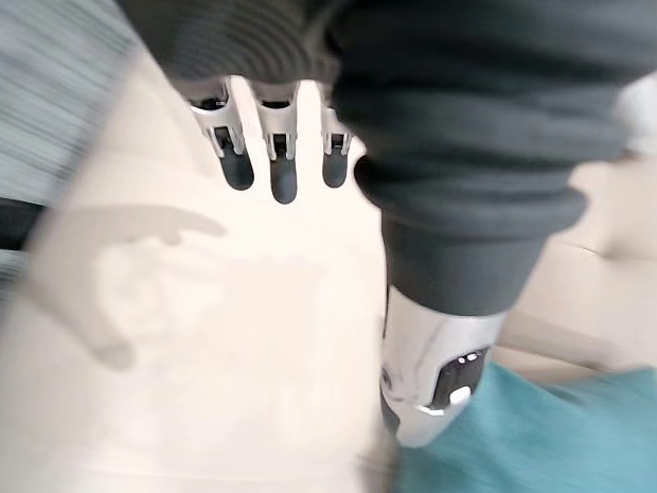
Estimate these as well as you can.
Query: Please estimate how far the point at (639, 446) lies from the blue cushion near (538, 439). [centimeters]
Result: I'd say 13.1 centimeters.
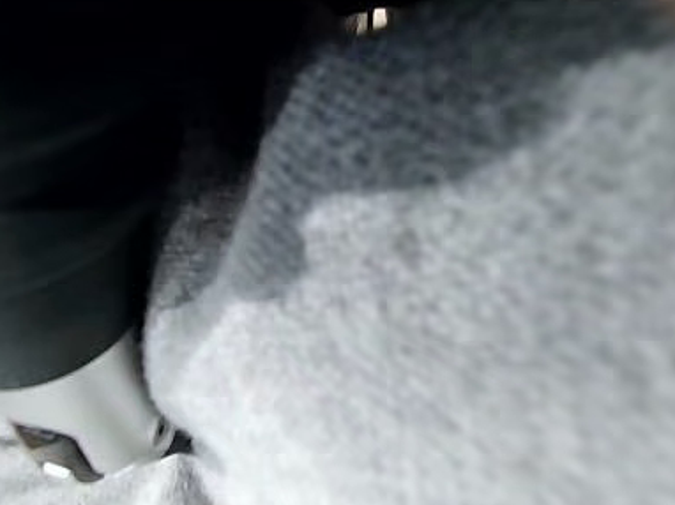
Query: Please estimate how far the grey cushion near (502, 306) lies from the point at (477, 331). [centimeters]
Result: I'd say 0.3 centimeters.
